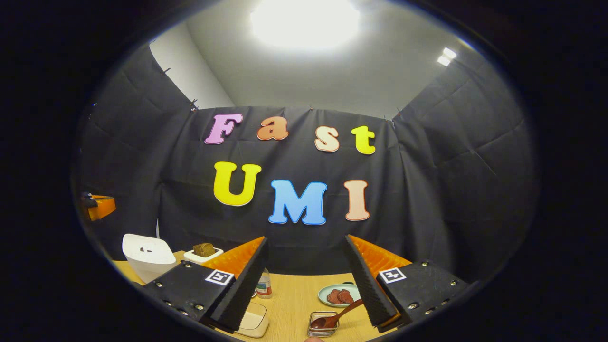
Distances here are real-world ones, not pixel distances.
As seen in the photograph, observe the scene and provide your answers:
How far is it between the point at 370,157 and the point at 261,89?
2.55 m

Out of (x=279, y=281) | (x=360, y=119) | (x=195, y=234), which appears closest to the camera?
(x=279, y=281)

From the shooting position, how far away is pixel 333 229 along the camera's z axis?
0.87 metres

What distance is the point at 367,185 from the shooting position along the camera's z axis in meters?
0.98

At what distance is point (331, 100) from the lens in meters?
2.42

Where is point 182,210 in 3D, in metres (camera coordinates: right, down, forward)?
(-0.912, 0.313, 0.816)

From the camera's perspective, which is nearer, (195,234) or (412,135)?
(195,234)

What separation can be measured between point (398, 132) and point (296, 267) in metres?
1.44

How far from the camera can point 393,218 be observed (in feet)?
2.83

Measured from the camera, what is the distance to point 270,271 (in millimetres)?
756

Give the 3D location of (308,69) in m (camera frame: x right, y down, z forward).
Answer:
(0.050, -1.836, 1.813)

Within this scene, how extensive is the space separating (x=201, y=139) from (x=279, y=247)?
1.11 m

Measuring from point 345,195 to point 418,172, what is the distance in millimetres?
575

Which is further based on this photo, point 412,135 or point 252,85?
point 252,85

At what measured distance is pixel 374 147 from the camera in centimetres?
108.5

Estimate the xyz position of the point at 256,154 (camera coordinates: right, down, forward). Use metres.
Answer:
(-0.335, -0.149, 1.003)

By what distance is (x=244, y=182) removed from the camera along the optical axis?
0.93 metres

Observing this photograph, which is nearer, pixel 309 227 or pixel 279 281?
pixel 279 281

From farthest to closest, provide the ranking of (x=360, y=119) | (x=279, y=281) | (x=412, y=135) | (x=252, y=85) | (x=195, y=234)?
(x=252, y=85) → (x=360, y=119) → (x=412, y=135) → (x=195, y=234) → (x=279, y=281)

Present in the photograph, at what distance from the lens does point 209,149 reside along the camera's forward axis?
0.99 m

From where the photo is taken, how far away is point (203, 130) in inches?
40.92

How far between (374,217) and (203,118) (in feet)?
5.57

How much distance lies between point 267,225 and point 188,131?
119.2cm
